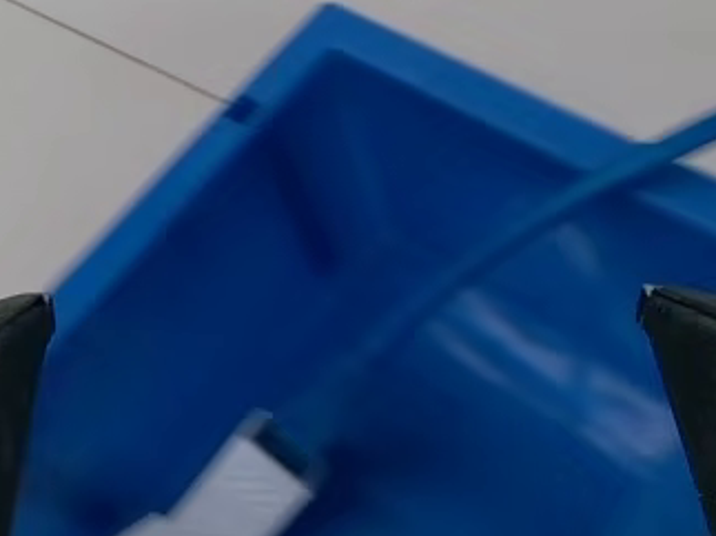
What is the depth value of the point at [269, 158] in millimetres? Roughly is fine. Reply in plain English. -> Maybe 195 millimetres.
So which is further, the point at [114, 120] or the point at [333, 209]? Reply in plain English. -> The point at [114, 120], by depth.
Find which of the point at [457, 74] and the point at [5, 424] lies farther from the camera. Reply in plain English. -> The more distant is the point at [457, 74].
Estimate depth: the point at [712, 472]. Answer in millimetres. Roughly is fine. Reply in plain English. -> Estimated at 94 millimetres.
Between the point at [269, 158] and the point at [457, 74], what's the distance in millimetres? Roughly is fine. Reply in plain English. -> About 45 millimetres, straight-line.
Please tell me the depth of the point at [275, 127] as seen from the camera. Answer in millimetres. Roughly is fine. Reply in plain English. -> Its depth is about 192 millimetres.
